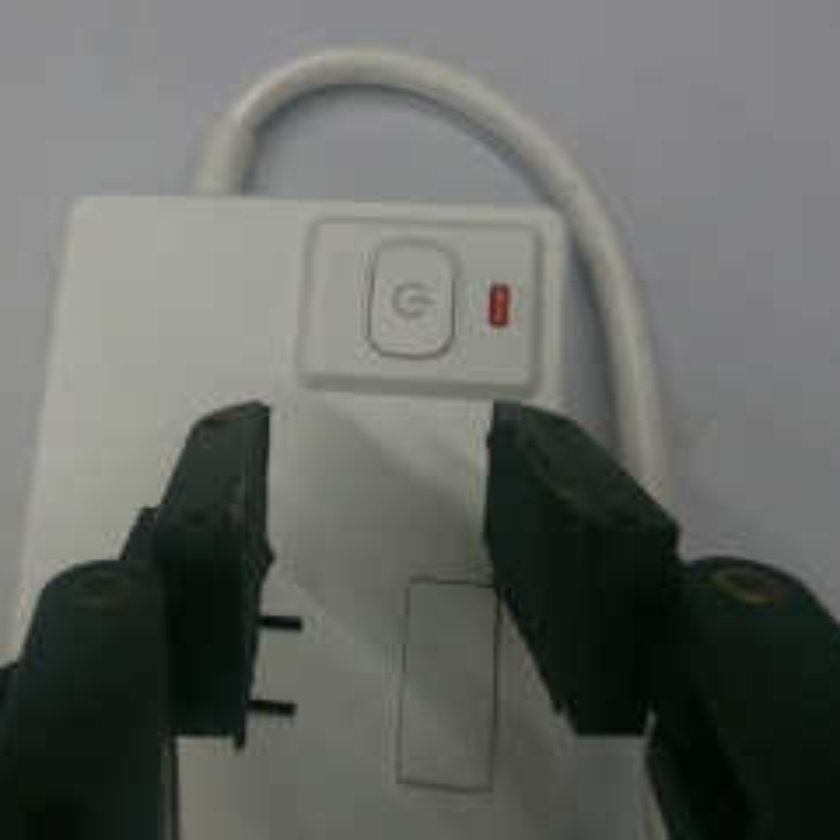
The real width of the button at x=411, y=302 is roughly 0.5 inches.
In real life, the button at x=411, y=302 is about 0.8 inches long.
